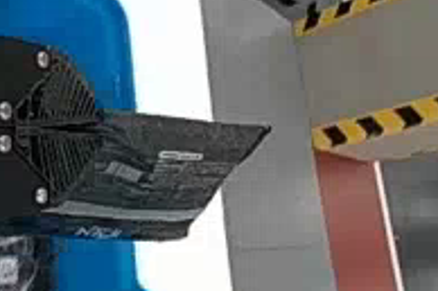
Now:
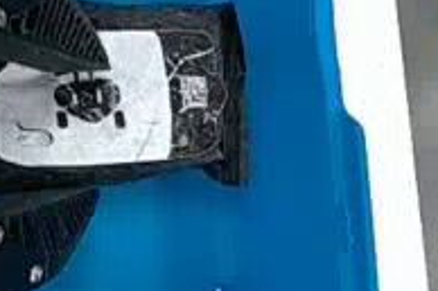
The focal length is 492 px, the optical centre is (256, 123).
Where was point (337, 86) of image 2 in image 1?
[131, 264]
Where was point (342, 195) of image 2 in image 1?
out of view
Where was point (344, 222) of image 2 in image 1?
out of view
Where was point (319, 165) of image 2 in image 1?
out of view
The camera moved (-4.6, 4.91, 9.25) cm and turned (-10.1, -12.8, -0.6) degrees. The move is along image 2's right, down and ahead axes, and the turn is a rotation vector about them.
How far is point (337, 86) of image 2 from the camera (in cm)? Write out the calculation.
In image 1: (131, 264)
Lens distortion: small
With the camera's turn undone = (131, 264) rotated by (10.1, 12.8, 0.6) degrees = (245, 170)
Shift in x = 245 − 337 = -92 px
Pixels from centre = 245 − 256 = -11 px
Depth = (focal length × move right − pixels from centre × move ahead) ÷ shift = (492 × (-4.6) − (-11) × 9.25) ÷ (-92) = (-2263.2 − (-101.75)) ÷ (-92) = -2161.45 ÷ (-92) = 23.5 cm
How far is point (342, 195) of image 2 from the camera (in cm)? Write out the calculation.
In image 1: out of view, so can't triangulate
Estimated depth ≈ 22.2 cm
